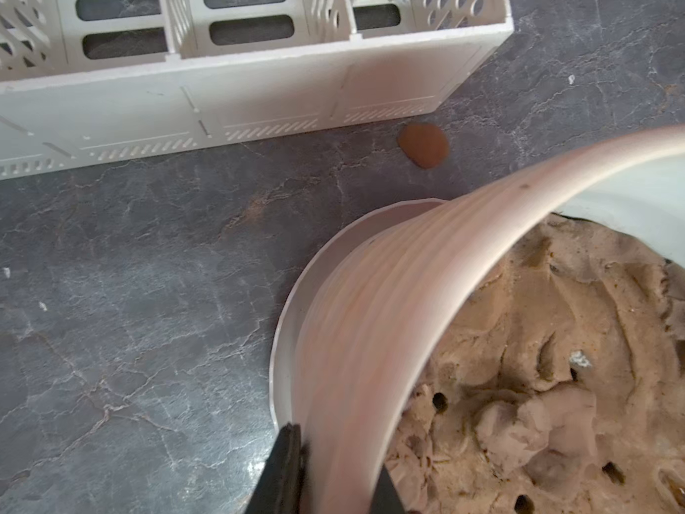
- How far away from the viewer does the surface at (178, 487) sit (centimetres)? Answer in JSON.
- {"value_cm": 21.1}
- Is the surface at (309, 493) farther from the camera than the surface at (73, 368), or is it the other way around? Answer in JSON.
- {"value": "surface at (73, 368)"}
- Estimate the true distance between the surface at (367, 20) and the surface at (309, 493). Use centimetres. Answer in JSON.
- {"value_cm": 27.0}
- Quick one: depth of the surface at (282, 279) (centimetres)? Answer in JSON.
- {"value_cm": 22.8}
- In this picture, how far from the camera is the surface at (151, 19) (centimetres)? Answer in JSON.
- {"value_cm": 21.0}
- Report the point-to-point distance between the surface at (178, 487) and the surface at (282, 279). Use centimetres. Answer in JSON.
- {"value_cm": 14.1}
